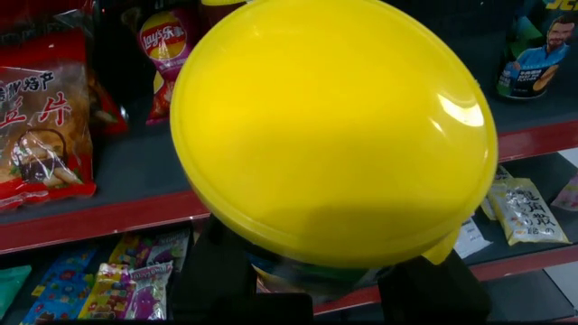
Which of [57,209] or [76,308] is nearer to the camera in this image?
[57,209]

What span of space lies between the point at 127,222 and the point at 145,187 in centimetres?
4.8

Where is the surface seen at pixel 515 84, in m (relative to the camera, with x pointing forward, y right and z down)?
(0.383, 0.294, -0.107)

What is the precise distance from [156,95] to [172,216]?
225 mm

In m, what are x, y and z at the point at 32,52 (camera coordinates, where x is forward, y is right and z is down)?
(0.431, -0.389, -0.169)

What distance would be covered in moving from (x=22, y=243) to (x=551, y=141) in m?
0.684

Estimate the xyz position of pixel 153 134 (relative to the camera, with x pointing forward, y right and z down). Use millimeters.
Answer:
(470, -222, -50)

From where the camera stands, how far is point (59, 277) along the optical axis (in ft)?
2.450

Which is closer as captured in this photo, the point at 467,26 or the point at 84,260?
the point at 467,26

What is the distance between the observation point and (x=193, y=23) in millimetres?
469

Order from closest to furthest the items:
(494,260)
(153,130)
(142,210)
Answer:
(142,210), (153,130), (494,260)

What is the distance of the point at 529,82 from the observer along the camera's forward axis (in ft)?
1.233

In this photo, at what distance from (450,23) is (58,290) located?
42.90 inches

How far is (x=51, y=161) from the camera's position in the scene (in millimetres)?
378

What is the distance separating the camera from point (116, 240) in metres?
0.813

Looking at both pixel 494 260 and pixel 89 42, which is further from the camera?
pixel 494 260

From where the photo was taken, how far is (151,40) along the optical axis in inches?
17.55

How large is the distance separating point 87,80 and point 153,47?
0.118 metres

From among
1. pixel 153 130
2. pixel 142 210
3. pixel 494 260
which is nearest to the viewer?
pixel 142 210

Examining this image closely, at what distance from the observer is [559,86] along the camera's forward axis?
0.411 metres

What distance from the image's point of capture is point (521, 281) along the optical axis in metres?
0.981

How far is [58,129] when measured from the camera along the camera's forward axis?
395 millimetres

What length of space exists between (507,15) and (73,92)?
2.578 ft
